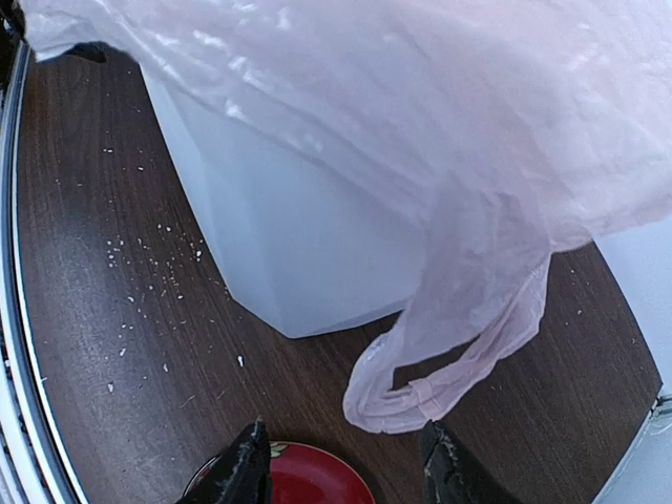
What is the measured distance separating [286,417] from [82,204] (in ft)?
0.93

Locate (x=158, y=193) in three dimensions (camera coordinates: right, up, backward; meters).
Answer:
(-0.183, 0.056, -0.320)

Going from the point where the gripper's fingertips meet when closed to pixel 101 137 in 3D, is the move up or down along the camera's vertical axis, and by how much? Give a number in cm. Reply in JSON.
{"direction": "up", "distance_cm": 18.3}

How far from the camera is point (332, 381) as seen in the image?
0.29m

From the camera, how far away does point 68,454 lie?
20.0 cm

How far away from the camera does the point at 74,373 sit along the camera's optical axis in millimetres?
230

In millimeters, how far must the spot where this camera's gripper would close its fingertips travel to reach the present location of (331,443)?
203

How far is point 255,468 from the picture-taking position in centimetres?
7.6

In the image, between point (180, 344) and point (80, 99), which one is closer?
point (180, 344)

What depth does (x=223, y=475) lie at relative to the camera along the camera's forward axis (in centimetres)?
6.4

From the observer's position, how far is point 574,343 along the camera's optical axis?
0.37m

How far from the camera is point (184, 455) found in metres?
0.23

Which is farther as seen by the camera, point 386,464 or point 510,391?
point 510,391

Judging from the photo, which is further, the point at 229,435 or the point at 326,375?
the point at 326,375

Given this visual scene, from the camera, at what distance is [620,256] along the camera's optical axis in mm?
436

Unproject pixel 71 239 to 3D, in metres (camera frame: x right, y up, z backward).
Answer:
(-0.260, 0.010, -0.276)

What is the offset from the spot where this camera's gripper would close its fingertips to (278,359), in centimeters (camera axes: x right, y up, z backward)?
(-5.4, -3.7, -19.4)

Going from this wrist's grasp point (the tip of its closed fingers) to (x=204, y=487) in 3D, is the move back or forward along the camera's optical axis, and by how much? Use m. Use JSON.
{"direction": "back", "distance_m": 0.034}

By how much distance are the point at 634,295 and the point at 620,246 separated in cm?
8.5

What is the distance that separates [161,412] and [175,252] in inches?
5.58

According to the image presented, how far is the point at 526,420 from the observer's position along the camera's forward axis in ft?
1.03

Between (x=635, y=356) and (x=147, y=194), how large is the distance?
67.8 centimetres

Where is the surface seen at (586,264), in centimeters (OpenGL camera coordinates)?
(35.8, -2.1, -43.5)

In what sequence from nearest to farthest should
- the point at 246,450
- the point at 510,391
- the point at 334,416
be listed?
1. the point at 246,450
2. the point at 334,416
3. the point at 510,391

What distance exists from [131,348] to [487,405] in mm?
335

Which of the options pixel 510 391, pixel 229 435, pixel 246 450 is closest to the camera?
pixel 246 450

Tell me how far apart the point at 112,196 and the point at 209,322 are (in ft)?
0.55
